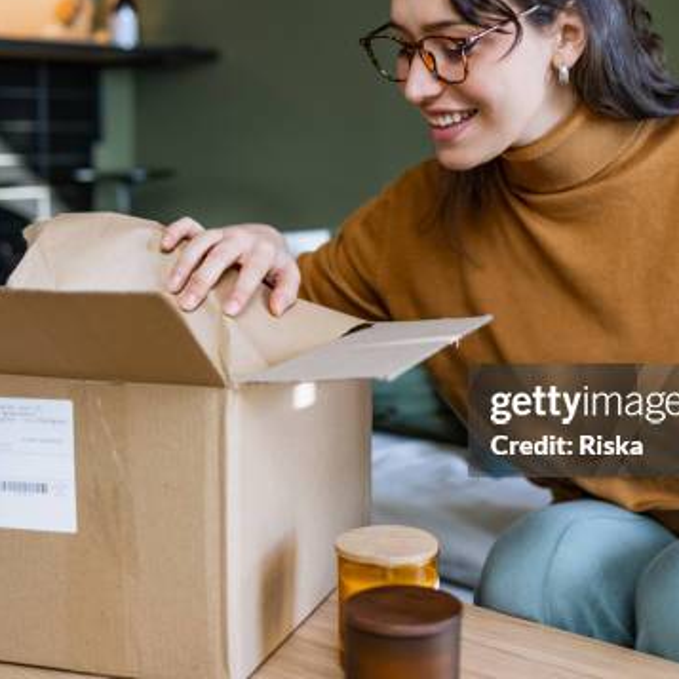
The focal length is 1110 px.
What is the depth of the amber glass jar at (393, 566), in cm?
75.6
